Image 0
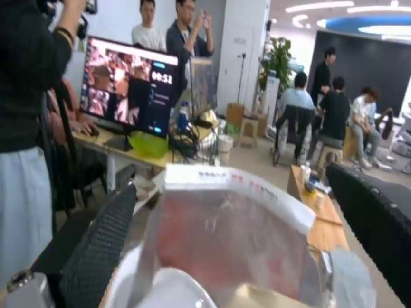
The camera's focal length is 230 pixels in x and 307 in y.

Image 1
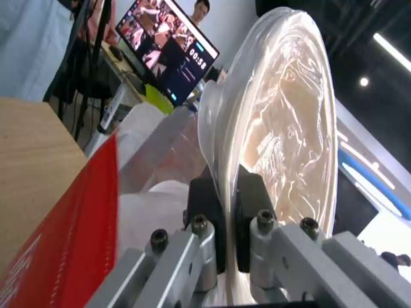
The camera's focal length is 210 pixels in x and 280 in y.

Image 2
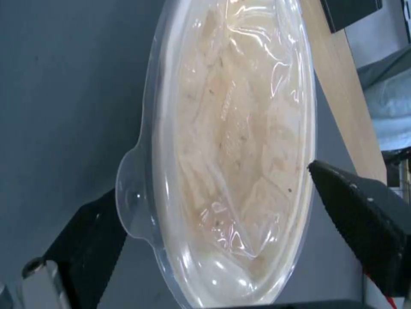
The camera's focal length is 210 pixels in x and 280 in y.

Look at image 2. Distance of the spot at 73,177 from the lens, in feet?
About 0.4 ft.
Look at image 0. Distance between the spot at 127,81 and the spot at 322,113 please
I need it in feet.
About 9.8 ft.
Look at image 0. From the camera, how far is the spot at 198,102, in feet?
About 6.2 ft.
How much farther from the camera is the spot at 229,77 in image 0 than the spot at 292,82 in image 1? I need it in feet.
15.8 ft.
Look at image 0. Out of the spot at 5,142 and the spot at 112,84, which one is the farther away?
The spot at 112,84.
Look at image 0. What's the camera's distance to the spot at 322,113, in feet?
About 11.0 ft.
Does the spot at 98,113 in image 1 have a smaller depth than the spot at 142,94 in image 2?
No.
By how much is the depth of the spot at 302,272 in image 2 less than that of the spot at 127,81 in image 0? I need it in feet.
3.4 ft.
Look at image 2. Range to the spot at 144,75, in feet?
About 0.5 ft.
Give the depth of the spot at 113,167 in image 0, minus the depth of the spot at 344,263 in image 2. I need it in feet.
3.1 ft.
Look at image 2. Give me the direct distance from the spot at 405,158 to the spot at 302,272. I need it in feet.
About 4.5 ft.
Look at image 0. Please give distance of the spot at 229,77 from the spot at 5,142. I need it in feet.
About 15.1 ft.
